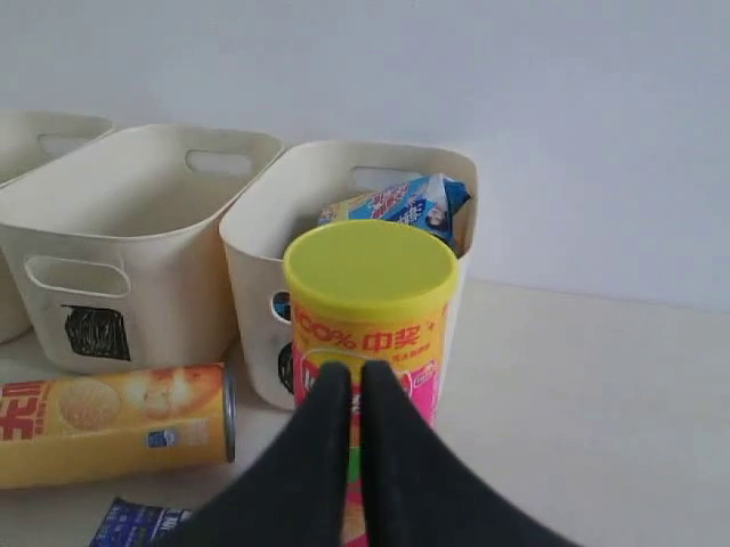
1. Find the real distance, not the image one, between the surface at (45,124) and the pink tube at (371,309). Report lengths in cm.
Just about 58.9 centimeters.
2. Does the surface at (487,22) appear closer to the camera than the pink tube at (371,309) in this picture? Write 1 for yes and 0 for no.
0
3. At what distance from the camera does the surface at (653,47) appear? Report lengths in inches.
I'd estimate 18.1 inches.
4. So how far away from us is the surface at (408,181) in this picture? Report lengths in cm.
About 57.0 centimeters from the camera.
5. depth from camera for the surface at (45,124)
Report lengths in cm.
Close to 63.7 centimeters.
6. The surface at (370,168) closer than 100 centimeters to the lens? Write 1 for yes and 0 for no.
1
